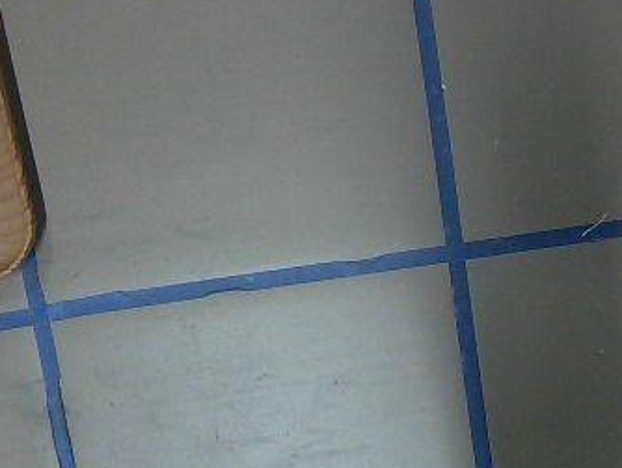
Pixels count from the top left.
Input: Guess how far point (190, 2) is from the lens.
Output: 50.0 centimeters.
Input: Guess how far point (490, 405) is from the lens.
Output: 48.7 centimeters.
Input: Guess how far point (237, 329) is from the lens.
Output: 50.3 centimeters.
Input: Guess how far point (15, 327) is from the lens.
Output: 51.8 centimeters.
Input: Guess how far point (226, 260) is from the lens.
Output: 50.2 centimeters.
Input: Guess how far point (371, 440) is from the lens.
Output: 49.6 centimeters.
